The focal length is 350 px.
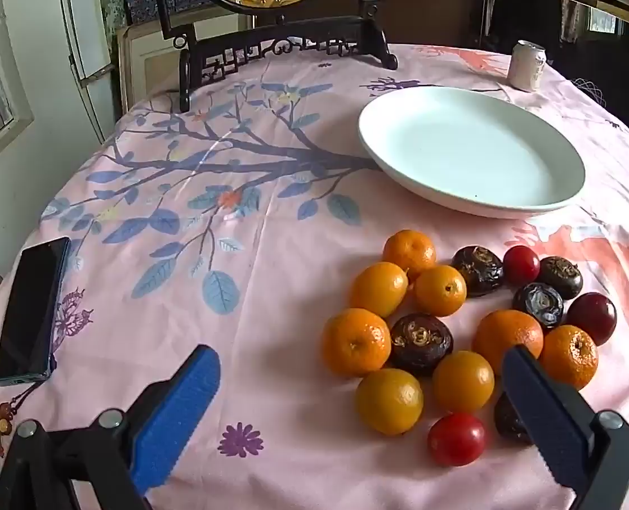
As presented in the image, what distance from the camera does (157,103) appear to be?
526 mm

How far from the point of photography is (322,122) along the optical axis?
1.349ft

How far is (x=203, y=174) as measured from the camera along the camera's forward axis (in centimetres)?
36.3

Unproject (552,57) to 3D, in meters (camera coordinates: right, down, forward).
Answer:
(1.738, -1.509, 1.834)

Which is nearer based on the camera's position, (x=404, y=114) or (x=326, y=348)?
(x=326, y=348)

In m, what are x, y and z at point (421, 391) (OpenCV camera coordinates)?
(0.056, 0.074, 0.170)

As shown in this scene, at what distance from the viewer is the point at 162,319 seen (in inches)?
9.42

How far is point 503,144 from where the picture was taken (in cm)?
35.6

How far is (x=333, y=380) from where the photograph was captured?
20.1 cm

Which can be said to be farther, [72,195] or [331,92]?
[331,92]

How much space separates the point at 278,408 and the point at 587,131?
0.554 meters

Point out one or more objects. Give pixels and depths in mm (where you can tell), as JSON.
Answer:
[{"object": "dark red plum", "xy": [592, 317], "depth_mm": 176}, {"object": "empty white plate", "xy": [472, 150], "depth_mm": 346}, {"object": "drink can", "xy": [526, 65], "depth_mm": 456}, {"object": "black phone", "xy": [31, 310]}]

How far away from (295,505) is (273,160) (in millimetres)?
322

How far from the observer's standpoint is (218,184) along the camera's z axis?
0.347 metres

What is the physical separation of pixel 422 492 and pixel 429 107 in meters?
0.418

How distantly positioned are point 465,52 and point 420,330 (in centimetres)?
73.0

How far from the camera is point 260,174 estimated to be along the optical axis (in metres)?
0.350

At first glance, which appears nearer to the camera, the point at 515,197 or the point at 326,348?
the point at 326,348
